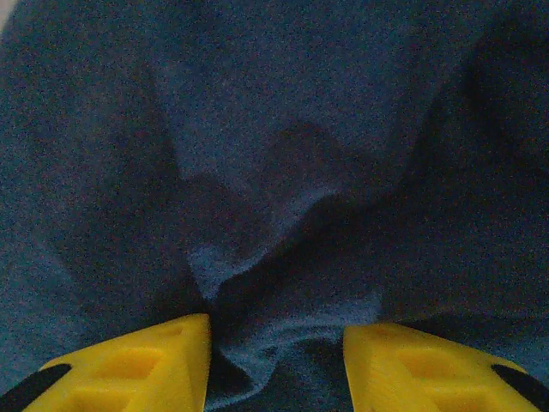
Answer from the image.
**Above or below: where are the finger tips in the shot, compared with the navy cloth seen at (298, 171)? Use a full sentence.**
In the shot, the finger tips are below the navy cloth seen at (298, 171).

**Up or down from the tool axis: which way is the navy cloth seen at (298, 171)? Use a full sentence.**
In the tool frame, pointing straight at the navy cloth seen at (298, 171) requires the gripper to move up.

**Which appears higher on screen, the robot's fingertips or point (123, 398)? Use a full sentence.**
The robot's fingertips are higher in the image.

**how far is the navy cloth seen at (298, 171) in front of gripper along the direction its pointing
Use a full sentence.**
The fingertips would come level with the navy cloth seen at (298, 171) after a forward move of 0.6 centimeters.

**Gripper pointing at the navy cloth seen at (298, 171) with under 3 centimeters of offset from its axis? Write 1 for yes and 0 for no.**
0

